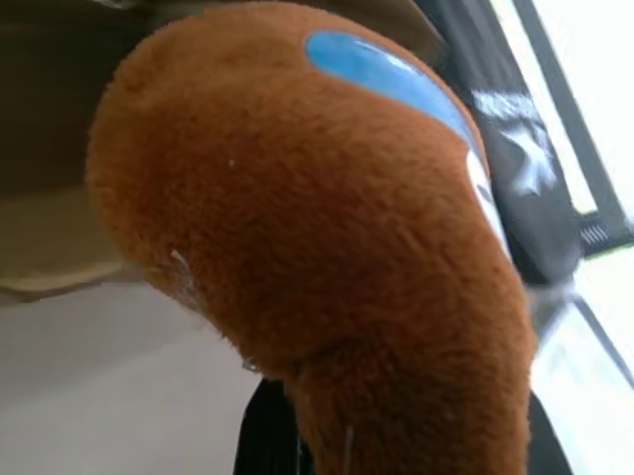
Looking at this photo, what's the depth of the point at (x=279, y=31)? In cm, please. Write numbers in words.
eight centimetres

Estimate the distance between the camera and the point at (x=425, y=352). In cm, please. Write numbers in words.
five centimetres

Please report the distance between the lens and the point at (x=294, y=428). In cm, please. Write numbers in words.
seven centimetres

